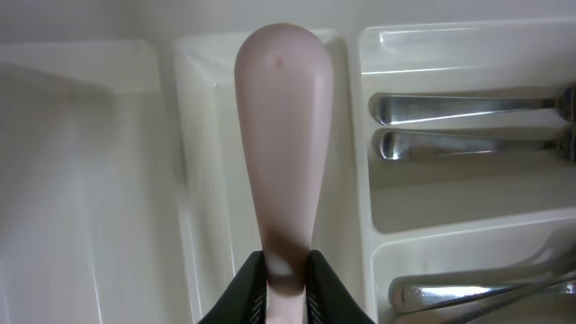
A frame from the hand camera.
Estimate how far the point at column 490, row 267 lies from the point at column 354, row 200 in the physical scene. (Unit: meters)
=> 0.135 meters
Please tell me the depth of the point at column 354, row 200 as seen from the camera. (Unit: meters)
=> 0.137 meters
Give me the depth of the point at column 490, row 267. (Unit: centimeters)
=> 19.8 centimeters
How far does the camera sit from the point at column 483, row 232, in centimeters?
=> 19.7 centimeters
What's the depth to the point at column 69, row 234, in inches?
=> 6.4 inches
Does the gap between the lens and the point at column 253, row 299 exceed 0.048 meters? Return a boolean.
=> True
